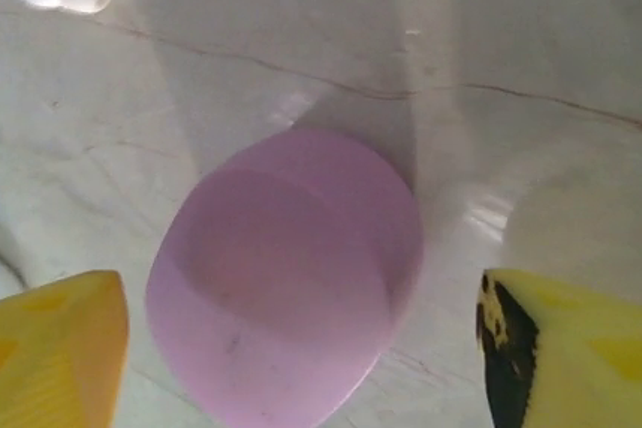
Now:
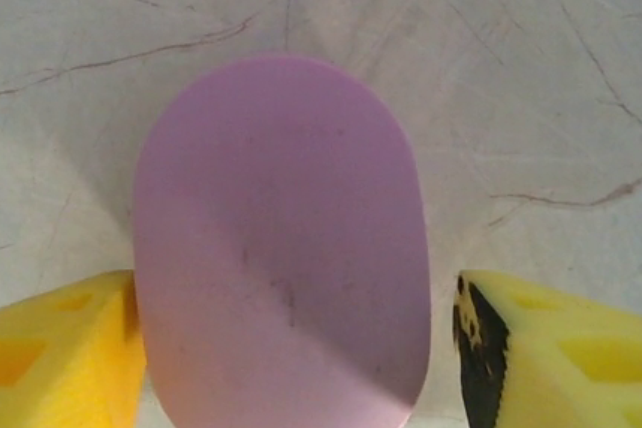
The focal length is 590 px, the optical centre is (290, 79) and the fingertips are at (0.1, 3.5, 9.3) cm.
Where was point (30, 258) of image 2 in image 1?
[185, 172]
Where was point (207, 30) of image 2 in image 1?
[365, 83]
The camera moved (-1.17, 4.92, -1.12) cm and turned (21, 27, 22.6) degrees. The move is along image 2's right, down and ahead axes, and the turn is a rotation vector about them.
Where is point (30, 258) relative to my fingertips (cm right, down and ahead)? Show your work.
Same point in image 1: (185, 172)
Lens distortion: small
Without the rotation = (185, 172) rotated by (-21, -27, -22.6) degrees = (-79, 593)
Disparity in y = 593 − 258 = 335 px
Pixels from centre = 593 − 79 = 514 px
Depth = (focal length × move down − pixels from centre × move ahead) ÷ disparity = (590 × 4.92 − 514 × (-1.12)) ÷ 335 = (2902.8 − (-575.68)) ÷ 335 = 3478.48 ÷ 335 = 10.4 cm
Right of the camera = (x − centre x) × depth ÷ focal length = (30 − 290) × 10.4 ÷ 590 = -4.6 cm
Down from the camera = (y − centre y) × depth ÷ focal length = (258 − 79) × 10.4 ÷ 590 = 3.2 cm
Offset = (right, down, depth) − fingertips = (-4.6, 3.2, 10.4) − (0.1, 3.5, 9.3) = (-4.7, -0.3, 1.1) cm
Would the fingertips close on that exact spot? maybe
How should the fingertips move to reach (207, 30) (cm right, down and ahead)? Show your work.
Same point in image 1: (365, 83)
Lens distortion: small
Without the rotation = (365, 83) rotated by (-21, -27, -22.6) degrees = (121, 341)
Disparity in y = 341 − 30 = 311 px
Pixels from centre = 341 − 79 = 262 px
Depth = (focal length × move down − pixels from centre × move ahead) ÷ disparity = (590 × 4.92 − 262 × (-1.12)) ÷ 311 = (2902.8 − (-293.44)) ÷ 311 = 3196.24 ÷ 311 = 10.3 cm
Right of the camera = (x − centre x) × depth ÷ focal length = (207 − 290) × 10.3 ÷ 590 = -1.4 cm
Down from the camera = (y − centre y) × depth ÷ focal length = (30 − 79) × 10.3 ÷ 590 = -0.9 cm
Offset = (right, down, depth) − fingertips = (-1.4, -0.9, 10.3) − (0.1, 3.5, 9.3) = (-1.5, -4.4, 1.0) cm
Would the fingertips close on that exact spot? no
